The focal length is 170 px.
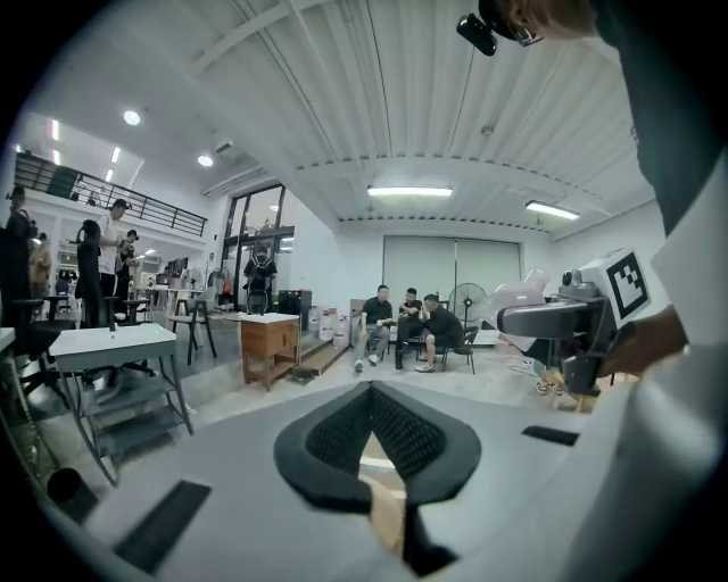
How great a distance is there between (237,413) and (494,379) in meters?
2.971

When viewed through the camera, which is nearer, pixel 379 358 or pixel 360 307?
pixel 379 358

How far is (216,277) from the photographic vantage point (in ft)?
15.524

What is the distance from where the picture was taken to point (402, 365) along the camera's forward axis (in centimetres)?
246.4

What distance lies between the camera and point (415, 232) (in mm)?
3679

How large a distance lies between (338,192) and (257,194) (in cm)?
464.2

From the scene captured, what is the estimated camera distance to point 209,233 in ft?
16.669

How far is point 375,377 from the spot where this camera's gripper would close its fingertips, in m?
2.269

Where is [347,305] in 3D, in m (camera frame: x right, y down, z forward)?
(-0.431, 0.289, 3.954)

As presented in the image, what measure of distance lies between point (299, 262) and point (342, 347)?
2503mm

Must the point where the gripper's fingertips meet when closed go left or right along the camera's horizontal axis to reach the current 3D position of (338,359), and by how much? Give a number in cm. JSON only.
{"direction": "left", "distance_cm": 46.1}

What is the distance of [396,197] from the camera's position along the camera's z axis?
111.13 inches

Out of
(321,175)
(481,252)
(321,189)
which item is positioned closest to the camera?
(321,175)

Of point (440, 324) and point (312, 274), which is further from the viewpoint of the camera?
point (312, 274)

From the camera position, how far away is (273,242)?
4.772 m

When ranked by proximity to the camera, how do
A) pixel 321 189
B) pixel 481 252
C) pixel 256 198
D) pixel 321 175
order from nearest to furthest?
pixel 321 175, pixel 321 189, pixel 481 252, pixel 256 198

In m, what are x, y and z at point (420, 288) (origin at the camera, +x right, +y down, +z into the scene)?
(1.234, -0.107, 3.793)

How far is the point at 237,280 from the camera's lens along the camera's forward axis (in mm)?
4976

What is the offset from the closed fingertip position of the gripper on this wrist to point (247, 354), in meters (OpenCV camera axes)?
(-1.299, 0.615, 1.482)

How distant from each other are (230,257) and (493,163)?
24.544 feet

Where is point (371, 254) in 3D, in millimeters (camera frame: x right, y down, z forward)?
(124, -900, 3897)

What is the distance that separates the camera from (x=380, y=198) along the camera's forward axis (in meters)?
2.905

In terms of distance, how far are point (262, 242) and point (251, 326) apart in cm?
443.0

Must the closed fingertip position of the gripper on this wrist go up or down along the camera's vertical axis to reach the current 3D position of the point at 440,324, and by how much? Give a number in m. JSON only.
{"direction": "down", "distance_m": 0.392}

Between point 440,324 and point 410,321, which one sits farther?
point 410,321

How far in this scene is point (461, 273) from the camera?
3.625 m

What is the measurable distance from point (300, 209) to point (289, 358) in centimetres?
387.9
